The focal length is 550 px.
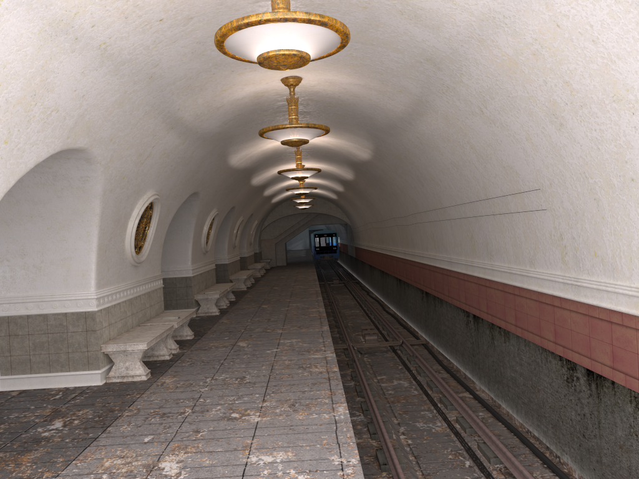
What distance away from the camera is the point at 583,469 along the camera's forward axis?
606 centimetres

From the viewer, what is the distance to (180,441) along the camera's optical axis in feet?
16.5

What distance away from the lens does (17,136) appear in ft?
15.0

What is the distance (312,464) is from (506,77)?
3856 millimetres

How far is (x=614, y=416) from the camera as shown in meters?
5.35

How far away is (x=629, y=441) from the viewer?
5.12m

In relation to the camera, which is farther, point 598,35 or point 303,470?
point 303,470

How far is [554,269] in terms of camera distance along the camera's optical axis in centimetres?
624

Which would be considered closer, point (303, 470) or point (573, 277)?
point (303, 470)

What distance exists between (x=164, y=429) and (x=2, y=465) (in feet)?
4.49

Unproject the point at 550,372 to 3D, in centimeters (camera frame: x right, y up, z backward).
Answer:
(282, -162, -677)

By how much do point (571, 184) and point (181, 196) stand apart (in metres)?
7.42

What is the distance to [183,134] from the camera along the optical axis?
8236 millimetres

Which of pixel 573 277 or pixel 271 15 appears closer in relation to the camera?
pixel 271 15

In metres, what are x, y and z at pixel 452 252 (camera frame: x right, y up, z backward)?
(2.55, -0.26, -10.58)

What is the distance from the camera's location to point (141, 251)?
9126mm

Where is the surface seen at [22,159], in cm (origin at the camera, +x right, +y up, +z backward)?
(-259, 69, -482)

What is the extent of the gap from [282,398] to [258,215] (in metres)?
20.4

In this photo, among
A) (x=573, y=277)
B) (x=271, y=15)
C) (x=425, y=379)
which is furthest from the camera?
(x=425, y=379)

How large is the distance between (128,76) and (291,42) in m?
2.33

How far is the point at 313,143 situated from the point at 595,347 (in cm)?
904

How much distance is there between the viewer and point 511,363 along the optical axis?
8086 mm

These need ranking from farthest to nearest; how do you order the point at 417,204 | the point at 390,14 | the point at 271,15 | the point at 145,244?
the point at 417,204 → the point at 145,244 → the point at 390,14 → the point at 271,15
